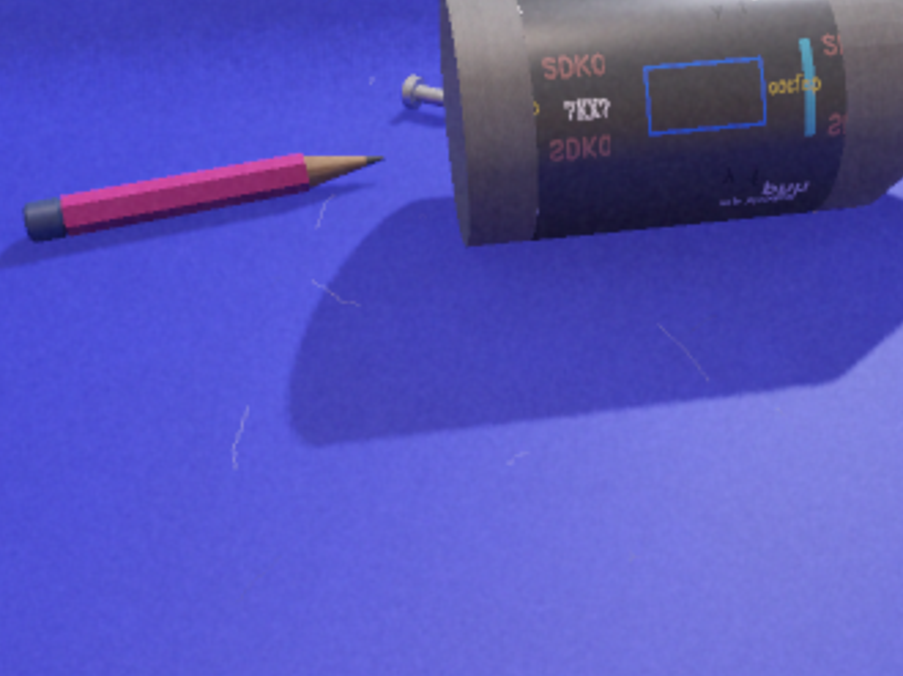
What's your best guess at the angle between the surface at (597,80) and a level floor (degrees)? 50°
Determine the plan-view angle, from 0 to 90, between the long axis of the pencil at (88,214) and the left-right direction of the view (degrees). 16°
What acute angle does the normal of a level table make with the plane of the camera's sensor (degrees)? 41°
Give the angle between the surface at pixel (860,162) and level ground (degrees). 83°
